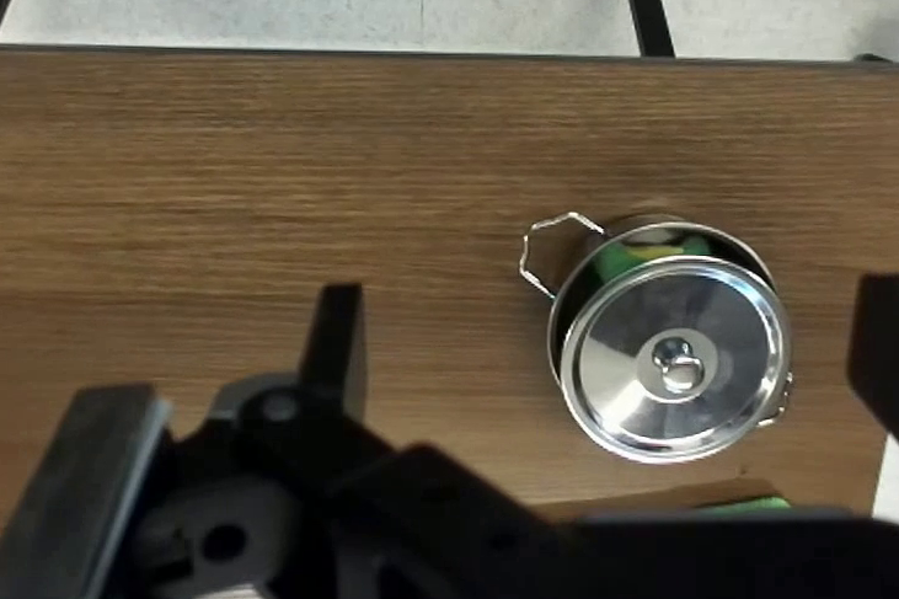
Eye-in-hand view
The real-world width of the lid located at (675, 343) is close to 3.8 inches.
